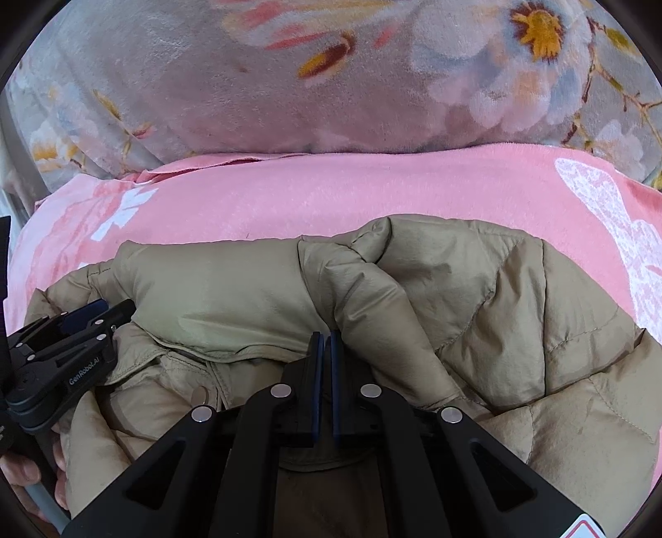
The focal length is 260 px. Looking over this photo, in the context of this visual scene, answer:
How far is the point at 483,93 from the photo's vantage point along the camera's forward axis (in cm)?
15.9

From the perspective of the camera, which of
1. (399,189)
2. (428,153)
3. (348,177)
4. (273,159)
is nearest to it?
(399,189)

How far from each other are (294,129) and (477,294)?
0.235 meters

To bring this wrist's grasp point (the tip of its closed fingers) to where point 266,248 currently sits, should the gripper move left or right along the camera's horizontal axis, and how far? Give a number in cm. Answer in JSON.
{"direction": "left", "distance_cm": 3.4}

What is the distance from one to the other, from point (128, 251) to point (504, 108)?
0.364 m

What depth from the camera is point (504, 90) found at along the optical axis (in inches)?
5.87

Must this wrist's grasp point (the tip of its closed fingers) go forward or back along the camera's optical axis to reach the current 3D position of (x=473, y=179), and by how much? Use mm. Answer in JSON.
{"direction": "forward", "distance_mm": 51}

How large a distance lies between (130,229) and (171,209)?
6.5 centimetres

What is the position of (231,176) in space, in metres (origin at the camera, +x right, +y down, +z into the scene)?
(-0.108, -0.108, 0.243)

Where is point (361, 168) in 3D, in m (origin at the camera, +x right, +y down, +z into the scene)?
(0.026, -0.098, 0.216)

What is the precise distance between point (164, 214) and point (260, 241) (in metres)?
0.176

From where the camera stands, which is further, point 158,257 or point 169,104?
point 169,104

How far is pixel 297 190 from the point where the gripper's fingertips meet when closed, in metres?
0.132

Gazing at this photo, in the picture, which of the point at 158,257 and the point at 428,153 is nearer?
the point at 158,257

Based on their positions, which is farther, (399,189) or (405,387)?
(399,189)

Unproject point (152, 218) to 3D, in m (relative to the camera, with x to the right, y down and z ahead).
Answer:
(-0.199, -0.065, 0.225)

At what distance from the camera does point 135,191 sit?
0.905 feet

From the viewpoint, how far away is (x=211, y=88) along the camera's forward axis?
0.176 metres

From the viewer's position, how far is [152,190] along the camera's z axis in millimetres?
265

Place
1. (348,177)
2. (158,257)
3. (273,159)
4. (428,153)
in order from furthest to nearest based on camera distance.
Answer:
(273,159)
(428,153)
(348,177)
(158,257)

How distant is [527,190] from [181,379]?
11.11 inches

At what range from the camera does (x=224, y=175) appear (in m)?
0.248

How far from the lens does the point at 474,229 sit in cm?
9.3

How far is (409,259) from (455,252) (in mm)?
18

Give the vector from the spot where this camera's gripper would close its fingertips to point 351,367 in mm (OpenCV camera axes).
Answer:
(6, -4, -41)

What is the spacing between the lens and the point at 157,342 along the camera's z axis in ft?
0.394

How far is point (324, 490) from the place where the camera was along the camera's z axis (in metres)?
0.079
